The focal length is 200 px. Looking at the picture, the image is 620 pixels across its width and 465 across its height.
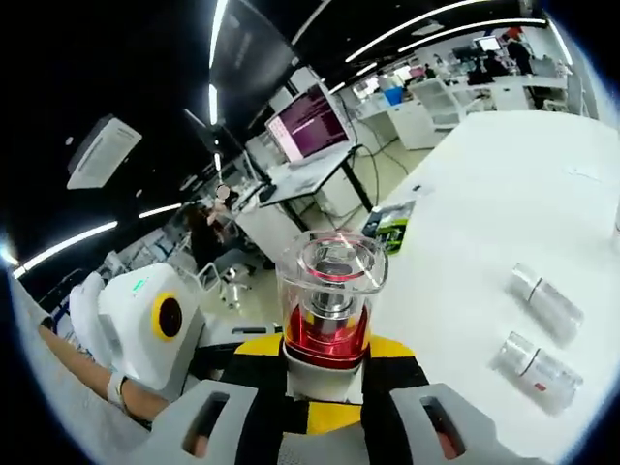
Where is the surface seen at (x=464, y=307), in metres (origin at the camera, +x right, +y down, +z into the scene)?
(0.172, 0.078, 0.198)

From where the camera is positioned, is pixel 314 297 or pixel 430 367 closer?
pixel 314 297

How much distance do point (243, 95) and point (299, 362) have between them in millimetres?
880

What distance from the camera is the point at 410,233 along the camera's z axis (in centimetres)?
35.6

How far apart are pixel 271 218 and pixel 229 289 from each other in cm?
122.3

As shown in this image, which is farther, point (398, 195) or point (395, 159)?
point (395, 159)

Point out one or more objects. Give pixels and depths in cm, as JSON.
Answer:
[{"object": "green leaflet", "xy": [392, 228], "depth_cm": 39.1}]

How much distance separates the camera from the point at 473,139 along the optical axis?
1.547 ft

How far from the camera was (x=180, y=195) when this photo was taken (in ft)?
13.026

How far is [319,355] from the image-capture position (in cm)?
7.7

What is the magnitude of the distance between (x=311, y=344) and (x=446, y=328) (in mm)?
198

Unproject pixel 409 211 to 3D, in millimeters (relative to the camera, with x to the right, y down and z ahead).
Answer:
(180, -66, 399)

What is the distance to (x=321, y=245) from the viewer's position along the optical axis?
3.26 inches

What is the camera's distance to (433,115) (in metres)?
1.487

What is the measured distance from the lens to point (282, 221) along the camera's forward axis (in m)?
1.772

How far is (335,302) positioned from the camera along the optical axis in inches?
2.93

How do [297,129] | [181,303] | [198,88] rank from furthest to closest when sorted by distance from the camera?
1. [198,88]
2. [297,129]
3. [181,303]

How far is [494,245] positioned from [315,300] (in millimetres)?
295
